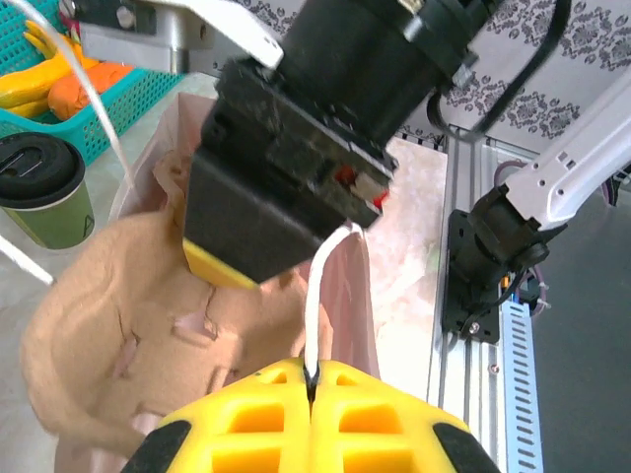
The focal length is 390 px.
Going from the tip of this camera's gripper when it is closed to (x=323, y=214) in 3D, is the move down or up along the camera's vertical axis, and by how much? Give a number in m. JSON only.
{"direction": "up", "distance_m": 0.044}

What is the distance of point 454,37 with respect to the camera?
123 mm

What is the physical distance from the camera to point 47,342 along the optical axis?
111 mm

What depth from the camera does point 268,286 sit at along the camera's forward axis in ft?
0.60

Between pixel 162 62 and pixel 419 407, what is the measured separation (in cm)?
13.6

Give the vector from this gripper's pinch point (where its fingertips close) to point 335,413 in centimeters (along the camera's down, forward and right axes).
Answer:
(-0.4, -2.5, 0.4)

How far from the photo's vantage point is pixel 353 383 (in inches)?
3.12

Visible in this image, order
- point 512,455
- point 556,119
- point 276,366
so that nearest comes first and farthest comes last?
point 276,366 < point 512,455 < point 556,119

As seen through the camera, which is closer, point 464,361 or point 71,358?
point 71,358

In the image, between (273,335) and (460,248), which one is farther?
(460,248)

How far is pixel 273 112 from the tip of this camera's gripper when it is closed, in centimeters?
7.3

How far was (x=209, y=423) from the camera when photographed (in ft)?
0.21

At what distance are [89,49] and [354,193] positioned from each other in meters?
0.11

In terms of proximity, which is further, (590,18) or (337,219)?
(590,18)

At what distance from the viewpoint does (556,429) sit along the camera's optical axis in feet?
1.40

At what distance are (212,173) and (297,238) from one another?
0.04 m

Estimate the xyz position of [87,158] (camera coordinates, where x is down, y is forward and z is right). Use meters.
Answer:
(-0.105, 0.495, -0.285)

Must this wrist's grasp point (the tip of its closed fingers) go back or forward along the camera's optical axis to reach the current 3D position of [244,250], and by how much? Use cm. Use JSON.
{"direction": "forward", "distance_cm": 5.8}

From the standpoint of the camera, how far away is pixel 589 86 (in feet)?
1.97

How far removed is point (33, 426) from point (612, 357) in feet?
2.14

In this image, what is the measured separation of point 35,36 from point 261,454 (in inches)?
28.47

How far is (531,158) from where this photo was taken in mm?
695

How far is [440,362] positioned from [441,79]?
15.06 inches

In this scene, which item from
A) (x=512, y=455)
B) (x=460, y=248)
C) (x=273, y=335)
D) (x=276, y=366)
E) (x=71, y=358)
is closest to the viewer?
(x=276, y=366)

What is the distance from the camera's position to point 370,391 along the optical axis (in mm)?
75

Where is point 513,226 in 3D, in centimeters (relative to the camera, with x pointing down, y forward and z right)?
(-1.4, 39.5, 20.9)

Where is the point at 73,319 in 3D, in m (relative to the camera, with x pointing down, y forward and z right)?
(0.025, 0.121, -0.074)
